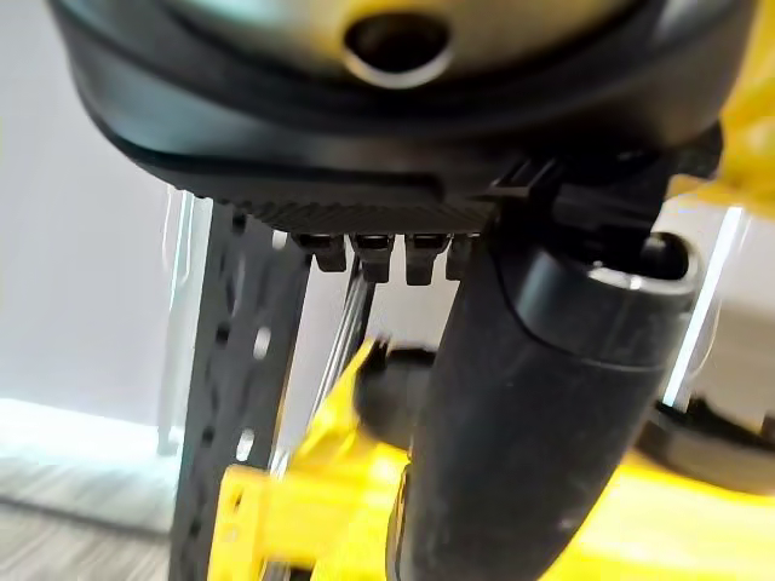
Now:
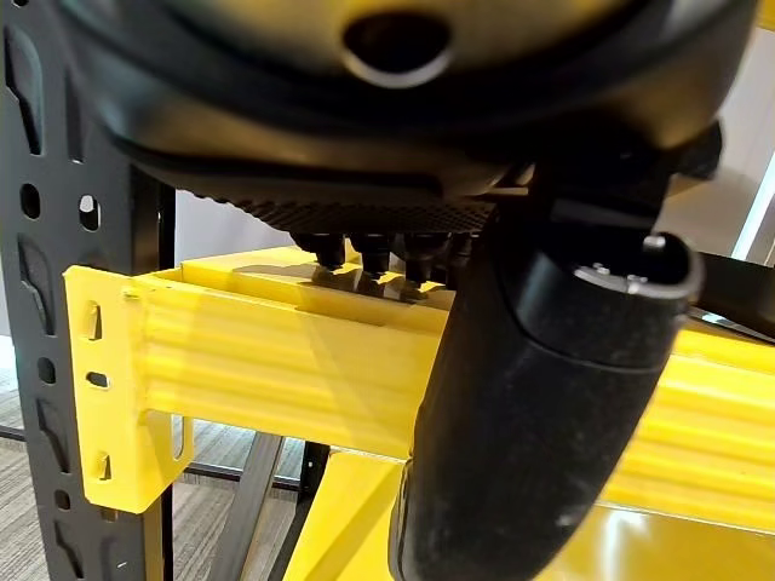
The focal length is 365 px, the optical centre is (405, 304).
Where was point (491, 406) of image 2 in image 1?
on the gripper
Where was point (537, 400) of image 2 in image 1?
on the gripper
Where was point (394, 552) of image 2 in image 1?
on the gripper
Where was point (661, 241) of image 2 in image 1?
on the gripper
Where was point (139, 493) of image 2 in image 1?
out of view
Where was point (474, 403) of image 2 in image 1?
on the gripper
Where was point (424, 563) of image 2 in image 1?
on the gripper
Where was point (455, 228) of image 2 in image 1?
on the gripper
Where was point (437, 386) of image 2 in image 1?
on the gripper
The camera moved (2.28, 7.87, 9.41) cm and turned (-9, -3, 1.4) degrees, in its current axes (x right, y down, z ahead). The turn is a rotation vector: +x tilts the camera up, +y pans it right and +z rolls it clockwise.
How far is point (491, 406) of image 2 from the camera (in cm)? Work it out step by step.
Match in image 1: it moves with the camera, so can't triangulate
Depth by eye ~ 7.3 cm
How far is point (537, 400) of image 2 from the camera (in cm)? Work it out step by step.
Match in image 1: it moves with the camera, so can't triangulate
Depth by eye ~ 6.9 cm
